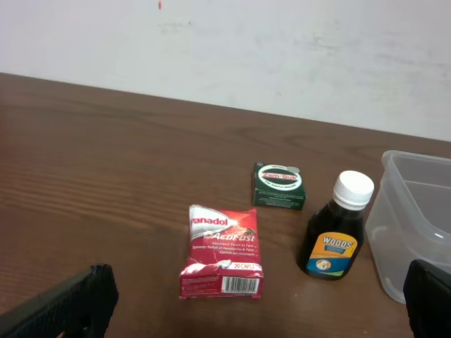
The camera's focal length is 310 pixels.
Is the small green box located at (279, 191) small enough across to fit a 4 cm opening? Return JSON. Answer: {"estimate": false}
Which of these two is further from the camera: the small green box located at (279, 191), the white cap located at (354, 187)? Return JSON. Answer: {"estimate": "small green box"}
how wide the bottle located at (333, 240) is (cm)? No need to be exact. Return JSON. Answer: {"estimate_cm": 4}
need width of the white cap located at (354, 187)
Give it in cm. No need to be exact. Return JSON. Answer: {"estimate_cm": 3}
